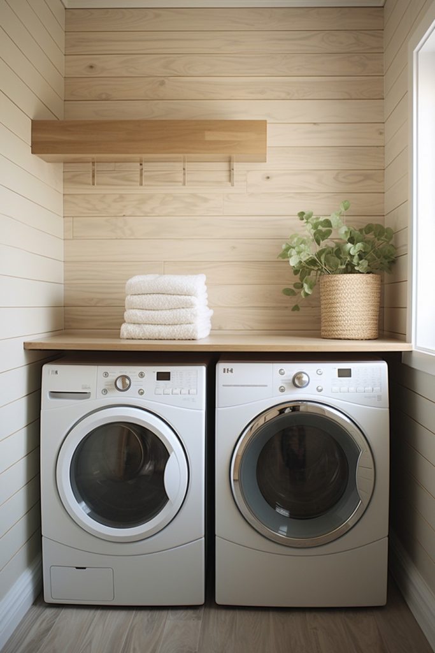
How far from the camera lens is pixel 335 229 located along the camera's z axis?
2.28m

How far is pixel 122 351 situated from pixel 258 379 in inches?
24.3

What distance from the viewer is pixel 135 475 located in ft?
5.98

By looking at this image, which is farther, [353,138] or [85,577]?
[353,138]

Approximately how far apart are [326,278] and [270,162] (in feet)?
2.07

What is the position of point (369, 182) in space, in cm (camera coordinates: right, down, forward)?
(67, -63, 227)

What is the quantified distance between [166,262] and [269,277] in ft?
1.52

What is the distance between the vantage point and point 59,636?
168 centimetres

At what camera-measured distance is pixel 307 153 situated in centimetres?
227

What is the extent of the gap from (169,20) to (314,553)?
226 centimetres

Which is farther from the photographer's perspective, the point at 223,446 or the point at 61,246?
the point at 61,246

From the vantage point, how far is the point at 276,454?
1.81 meters

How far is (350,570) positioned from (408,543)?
0.29 metres

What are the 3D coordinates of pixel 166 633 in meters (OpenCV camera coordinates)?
(-0.17, 1.01, 1.70)

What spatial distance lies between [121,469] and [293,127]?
1596mm

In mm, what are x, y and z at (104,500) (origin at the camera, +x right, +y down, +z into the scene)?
(-400, 616, 1834)

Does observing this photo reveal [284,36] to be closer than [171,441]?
No

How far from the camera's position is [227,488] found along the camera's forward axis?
5.89 ft

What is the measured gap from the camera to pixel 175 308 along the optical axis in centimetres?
191

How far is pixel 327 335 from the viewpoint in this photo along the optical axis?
2.02 m

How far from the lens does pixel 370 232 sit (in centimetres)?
205
